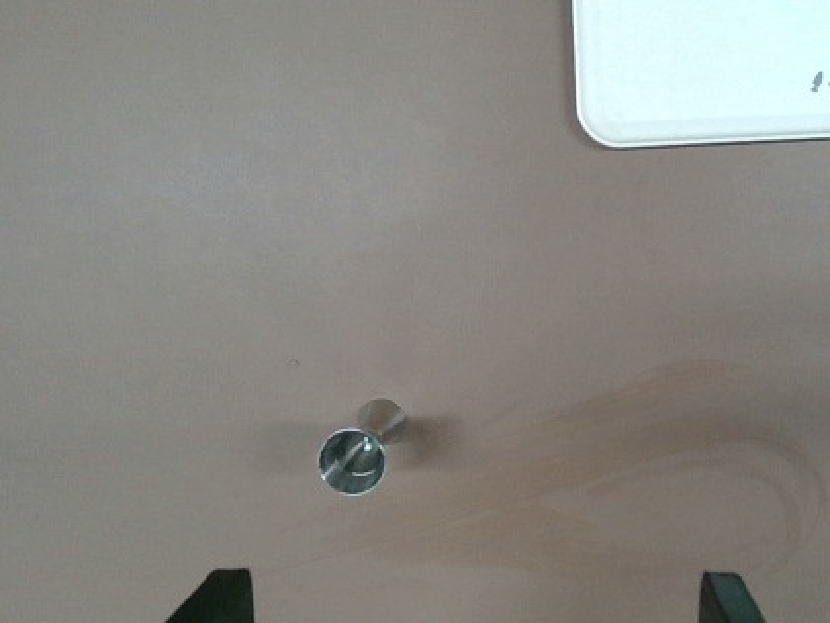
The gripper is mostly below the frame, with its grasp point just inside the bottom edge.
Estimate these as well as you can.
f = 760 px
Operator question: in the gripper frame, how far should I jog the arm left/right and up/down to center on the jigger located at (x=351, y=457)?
Left 114 millimetres, down 61 millimetres.

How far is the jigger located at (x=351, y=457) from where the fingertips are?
392 millimetres.

